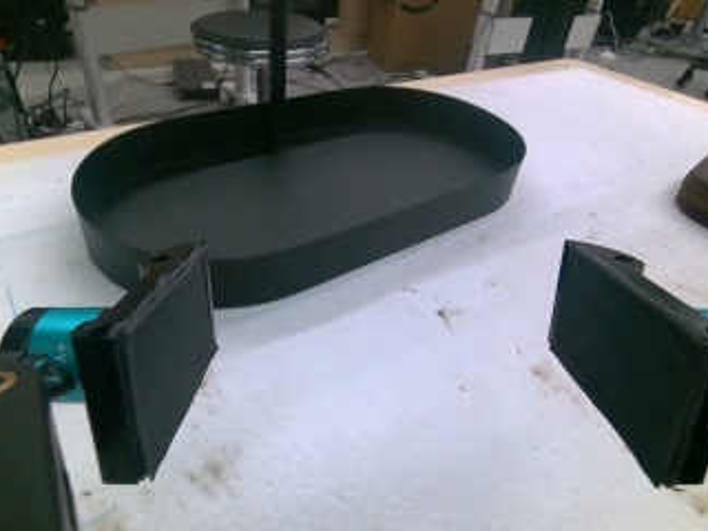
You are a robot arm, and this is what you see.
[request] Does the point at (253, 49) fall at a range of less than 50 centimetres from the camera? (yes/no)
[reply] no
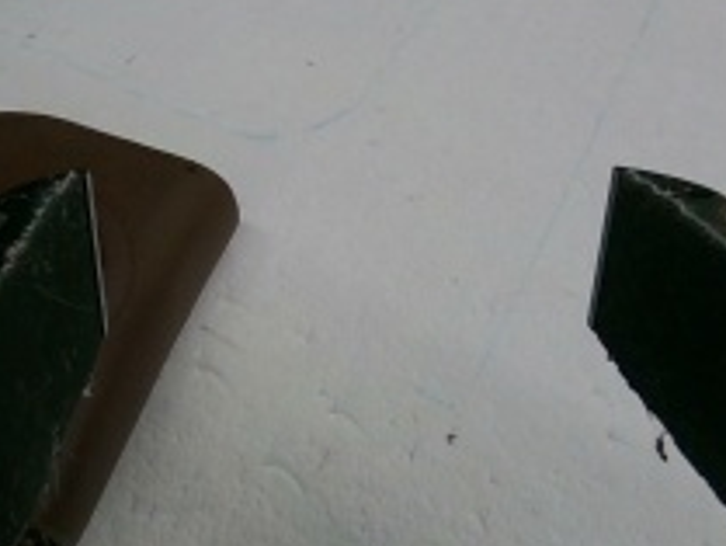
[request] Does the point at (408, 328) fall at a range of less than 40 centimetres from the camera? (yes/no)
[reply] yes
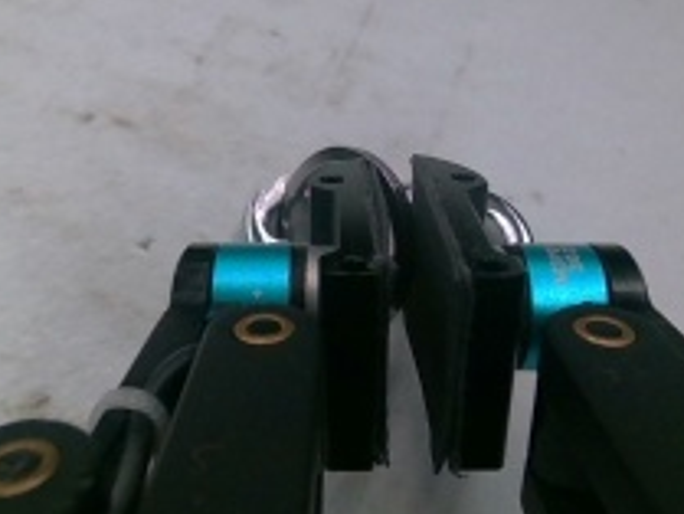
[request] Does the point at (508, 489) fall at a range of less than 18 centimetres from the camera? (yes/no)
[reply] yes
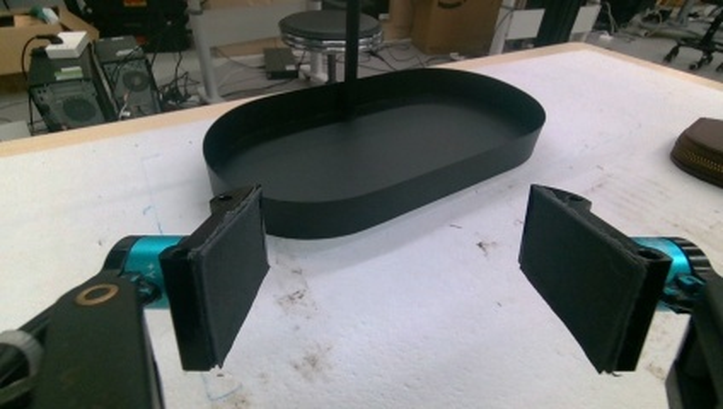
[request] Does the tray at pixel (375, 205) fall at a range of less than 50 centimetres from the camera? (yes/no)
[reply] yes
